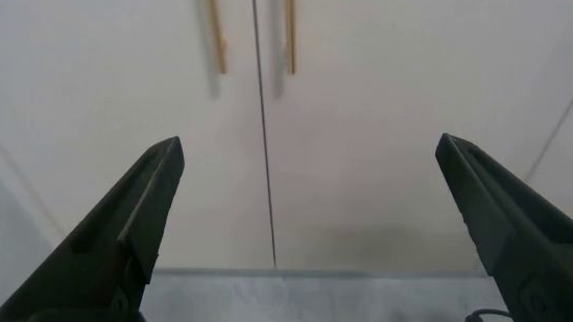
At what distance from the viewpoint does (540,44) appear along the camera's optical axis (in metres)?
0.38

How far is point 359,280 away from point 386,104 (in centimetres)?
54.5

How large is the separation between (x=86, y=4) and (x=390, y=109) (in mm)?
369

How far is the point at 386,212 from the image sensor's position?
57.7 centimetres

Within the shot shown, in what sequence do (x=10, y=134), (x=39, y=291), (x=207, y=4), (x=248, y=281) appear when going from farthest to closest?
(x=248, y=281) → (x=10, y=134) → (x=207, y=4) → (x=39, y=291)

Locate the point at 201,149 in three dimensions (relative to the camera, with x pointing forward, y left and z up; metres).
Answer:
(0.479, 0.119, 0.017)

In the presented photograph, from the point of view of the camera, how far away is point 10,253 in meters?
0.58

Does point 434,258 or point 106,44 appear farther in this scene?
point 434,258

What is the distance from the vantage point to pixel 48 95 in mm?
418

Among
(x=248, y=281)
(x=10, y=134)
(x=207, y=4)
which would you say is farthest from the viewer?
(x=248, y=281)

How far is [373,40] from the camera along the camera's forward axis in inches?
14.74

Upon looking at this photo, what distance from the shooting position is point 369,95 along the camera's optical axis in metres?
0.42

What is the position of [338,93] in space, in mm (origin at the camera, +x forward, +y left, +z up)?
(419, -65, 85)

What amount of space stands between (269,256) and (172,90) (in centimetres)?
39.0

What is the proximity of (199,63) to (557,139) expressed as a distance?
19.76 inches

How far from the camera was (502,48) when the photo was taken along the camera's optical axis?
1.250 feet

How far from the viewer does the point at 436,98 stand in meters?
0.42

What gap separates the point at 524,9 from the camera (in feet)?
1.16

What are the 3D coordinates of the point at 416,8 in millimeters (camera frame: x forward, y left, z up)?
(352, -138, 161)

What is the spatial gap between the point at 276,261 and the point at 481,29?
0.52 metres

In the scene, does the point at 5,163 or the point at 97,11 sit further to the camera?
the point at 5,163

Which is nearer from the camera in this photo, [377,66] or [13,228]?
[377,66]

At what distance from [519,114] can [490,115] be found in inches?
1.54
